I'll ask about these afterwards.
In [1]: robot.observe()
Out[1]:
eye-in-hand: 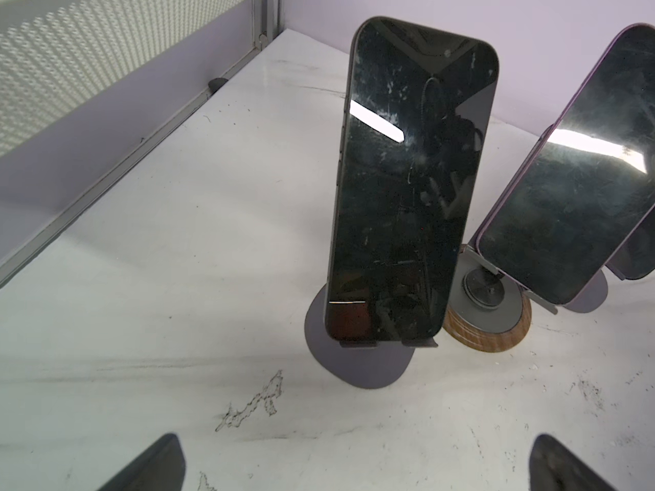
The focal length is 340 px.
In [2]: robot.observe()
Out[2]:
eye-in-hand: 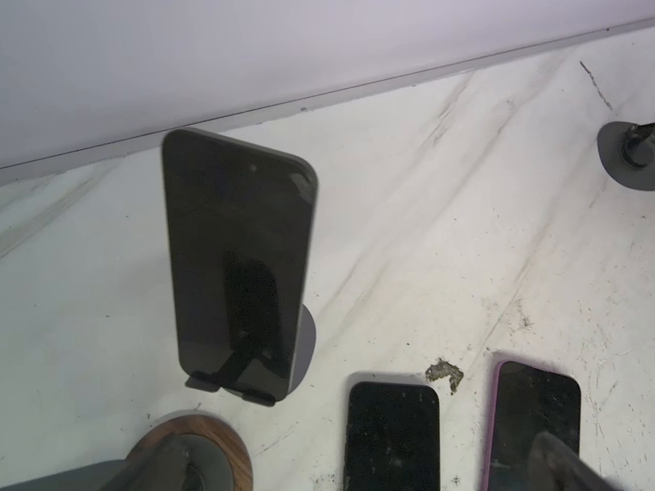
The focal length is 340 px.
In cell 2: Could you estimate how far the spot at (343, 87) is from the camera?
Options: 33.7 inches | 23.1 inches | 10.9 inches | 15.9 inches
15.9 inches
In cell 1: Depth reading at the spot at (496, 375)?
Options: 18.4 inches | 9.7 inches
9.7 inches
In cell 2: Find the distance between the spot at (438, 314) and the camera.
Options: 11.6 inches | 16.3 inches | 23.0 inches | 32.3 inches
11.6 inches
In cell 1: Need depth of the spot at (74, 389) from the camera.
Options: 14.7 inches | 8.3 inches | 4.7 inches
8.3 inches
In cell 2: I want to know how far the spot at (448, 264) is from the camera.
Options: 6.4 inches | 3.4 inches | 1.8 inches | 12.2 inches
12.2 inches
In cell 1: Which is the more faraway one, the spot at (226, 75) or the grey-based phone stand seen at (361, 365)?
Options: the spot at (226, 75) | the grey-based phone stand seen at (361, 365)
the spot at (226, 75)
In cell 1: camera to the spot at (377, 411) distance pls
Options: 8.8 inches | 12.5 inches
8.8 inches
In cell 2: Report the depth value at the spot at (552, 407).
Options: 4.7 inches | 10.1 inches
10.1 inches
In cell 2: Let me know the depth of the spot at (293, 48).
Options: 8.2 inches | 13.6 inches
13.6 inches
